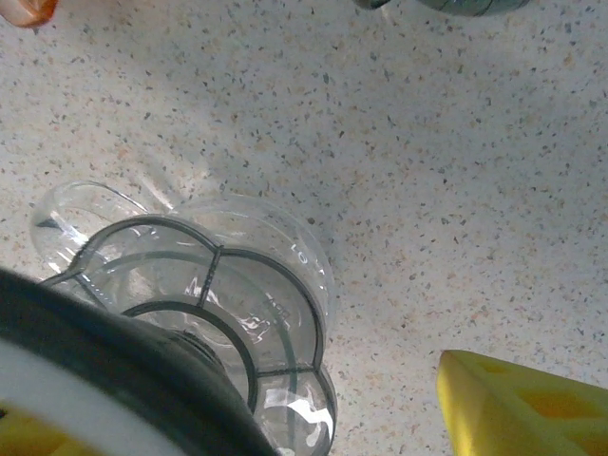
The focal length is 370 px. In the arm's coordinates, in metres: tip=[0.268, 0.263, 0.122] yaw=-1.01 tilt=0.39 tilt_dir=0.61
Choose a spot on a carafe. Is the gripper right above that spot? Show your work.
Carafe: at (237, 275)
Spot straight below the gripper: (314, 281)
Gap right in the image ≈ -0.019 m
Gap up in the image ≈ 0.022 m
Image right, in the arm's axes = (cos(yaw), sin(yaw)) = (cos(-1.01), sin(-1.01)) = (0.532, -0.847)
Image up, in the arm's axes = (-sin(yaw), cos(yaw)) = (0.847, 0.532)
Move = gap right × image right + gap up × image up = -0.019 × (0.532, -0.847) + 0.022 × (0.847, 0.532) = (0.009, 0.028) m
Target = tip + move = (0.268, 0.263) + (0.009, 0.028) = (0.277, 0.291) m
Length of the move = √(0.009² + 0.028²) = 0.029 m
Lined up (within 0.02 m)? 0.029 ≥ 0.02, so no
